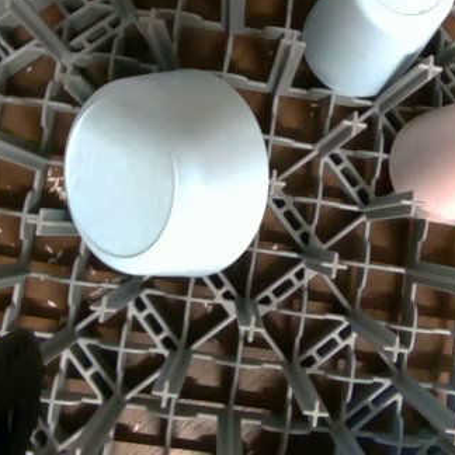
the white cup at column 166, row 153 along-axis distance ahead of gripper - 0.12 meters
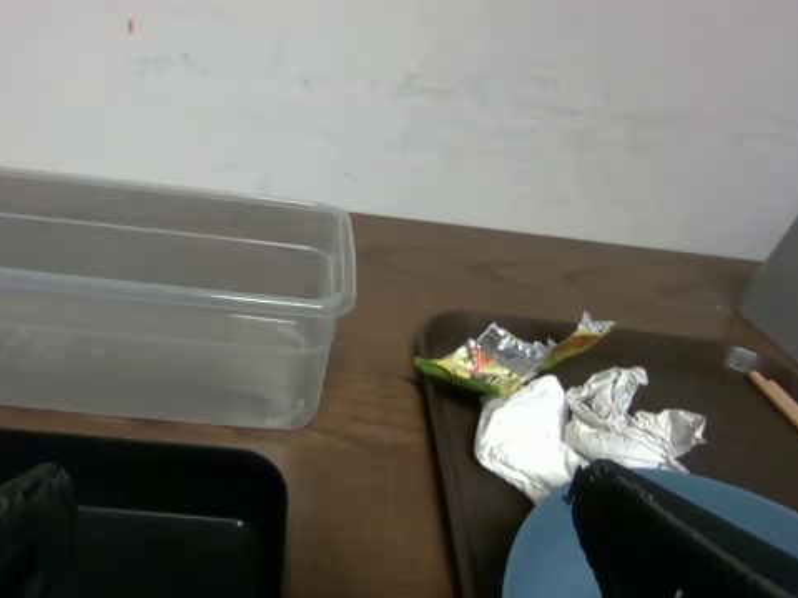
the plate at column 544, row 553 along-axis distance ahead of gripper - 0.09 meters
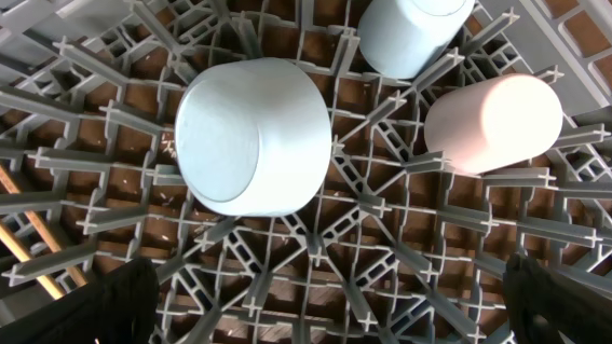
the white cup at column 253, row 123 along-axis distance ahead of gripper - 0.12 meters
